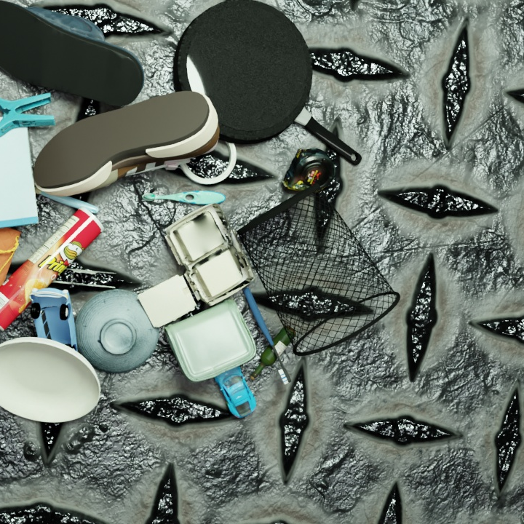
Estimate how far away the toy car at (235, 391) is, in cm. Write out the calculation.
Edge pixels: (226, 371), (247, 415)
Real size ≈ 8.0 cm
Size in the image = √((247 − 226)² + (415 − 371)²) = 49 px
Focal length ≈ 670 px
Distance from the camera = focal length × real size / size in the image = 670 × 8.0 / 49 = 109.4 cm
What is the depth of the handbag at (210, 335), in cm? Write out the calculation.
Edge pixels: (175, 356), (247, 326)
Real size ≈ 12.5 cm
Size in the image = √((247 − 175)² + (356 − 326)²) = 78 px
Distance from the camera = focal length × real size / size in the image = 670 × 12.5 / 78 = 107.4 cm
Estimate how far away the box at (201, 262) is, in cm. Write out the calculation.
Edge pixels: (138, 300), (240, 244)
Real size ≈ 18.4 cm
Size in the image = √((240 − 138)² + (300 − 244)²) = 116 px
Distance from the camera = focal length × real size / size in the image = 670 × 18.4 / 116 = 106.3 cm
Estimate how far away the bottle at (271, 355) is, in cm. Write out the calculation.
Edge pixels: (288, 329), (250, 380)
Real size ≈ 10.3 cm
Size in the image = √((288 − 250)² + (380 − 329)²) = 64 px
Distance from the camera = focal length × real size / size in the image = 670 × 10.3 / 64 = 107.8 cm
